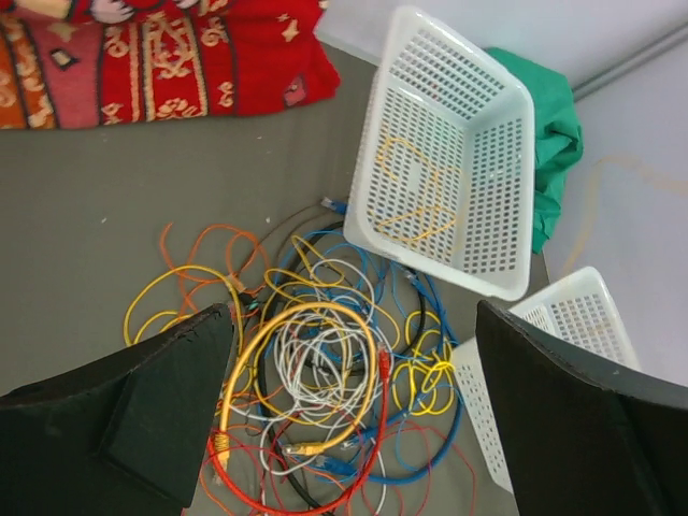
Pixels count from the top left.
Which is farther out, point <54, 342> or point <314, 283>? point <314, 283>
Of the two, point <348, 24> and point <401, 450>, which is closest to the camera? point <401, 450>
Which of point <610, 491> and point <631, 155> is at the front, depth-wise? point <610, 491>
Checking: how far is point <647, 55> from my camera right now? approx. 73.4 centimetres
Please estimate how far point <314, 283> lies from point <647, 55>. approx. 73.0 centimetres
